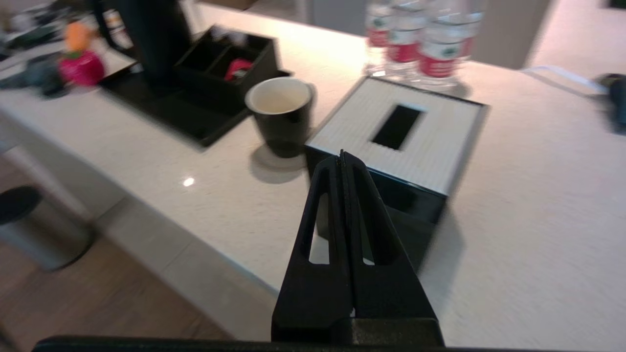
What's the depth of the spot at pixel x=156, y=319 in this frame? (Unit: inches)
About 46.3 in from the camera.
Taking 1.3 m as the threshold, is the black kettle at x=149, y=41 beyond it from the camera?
No.
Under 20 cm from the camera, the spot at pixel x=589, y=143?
No.
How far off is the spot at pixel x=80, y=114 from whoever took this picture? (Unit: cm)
65.7 cm, roughly.
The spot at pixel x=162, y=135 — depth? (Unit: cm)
Approximately 56.7 cm.
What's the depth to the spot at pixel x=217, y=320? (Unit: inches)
Around 45.2 in.
